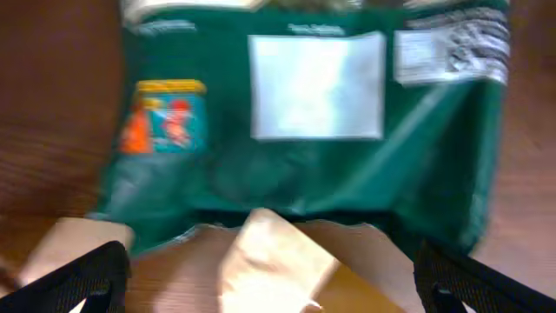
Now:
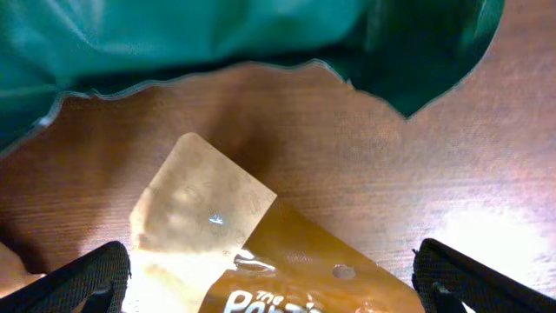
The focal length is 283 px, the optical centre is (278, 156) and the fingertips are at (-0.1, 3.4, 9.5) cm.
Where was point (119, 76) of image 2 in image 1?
[233, 216]
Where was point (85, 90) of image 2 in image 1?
[211, 222]
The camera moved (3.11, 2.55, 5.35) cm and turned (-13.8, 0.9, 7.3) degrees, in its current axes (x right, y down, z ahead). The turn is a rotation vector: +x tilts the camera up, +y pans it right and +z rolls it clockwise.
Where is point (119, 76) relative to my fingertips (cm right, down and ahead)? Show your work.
In image 1: (233, 216)
Lens distortion: small
With the camera's turn undone = (233, 216) rotated by (13.8, -0.9, -7.3) degrees = (233, 153)
Shift in x = 233 − 119 = 114 px
Pixels from centre = 233 − 278 = -45 px
Depth = (focal length × move right − pixels from centre × move ahead) / shift = (283 × 3.11 − (-45) × 5.35) / 114 = (880.13 − (-240.75)) / 114 = 1120.88 / 114 = 9.8 cm
Right of the camera = (x − centre x) × depth / focal length = (119 − 278) × 9.8 / 283 = -5.5 cm
Down from the camera = (y − centre y) × depth / focal length = (76 − 156) × 9.8 / 283 = -2.8 cm
From the fingertips = (right, down, depth) − fingertips = (-5.5, -2.8, 9.8) − (-0.1, 3.4, 9.5) = (-5.4, -6.2, 0.3) cm
Between the fingers? no
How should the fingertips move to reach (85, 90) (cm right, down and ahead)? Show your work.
In image 1: (211, 222)
Lens distortion: small
With the camera's turn undone = (211, 222) rotated by (13.8, -0.9, -7.3) degrees = (213, 161)
Shift in x = 213 − 85 = 128 px
Pixels from centre = 213 − 278 = -65 px
Depth = (focal length × move right − pixels from centre × move ahead) / shift = (283 × 3.11 − (-65) × 5.35) / 128 = (880.13 − (-347.75)) / 128 = 1227.88 / 128 = 9.6 cm
Right of the camera = (x − centre x) × depth / focal length = (85 − 278) × 9.6 / 283 = -6.5 cm
Down from the camera = (y − centre y) × depth / focal length = (90 − 156) × 9.6 / 283 = -2.2 cm
From the fingertips = (right, down, depth) − fingertips = (-6.5, -2.2, 9.6) − (-0.1, 3.4, 9.5) = (-6.4, -5.6, 0.1) cm
Between the fingers? no
